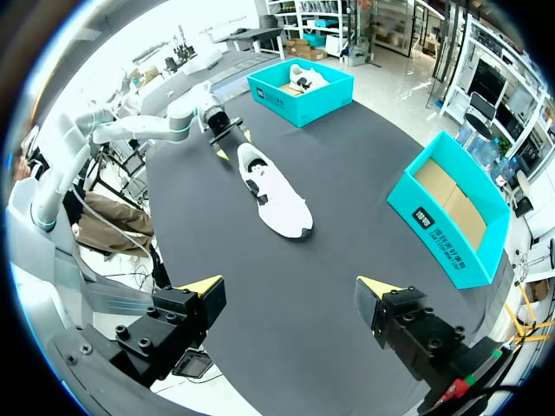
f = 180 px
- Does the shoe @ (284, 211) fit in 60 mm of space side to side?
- No
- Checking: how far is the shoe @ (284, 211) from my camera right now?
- 434 mm
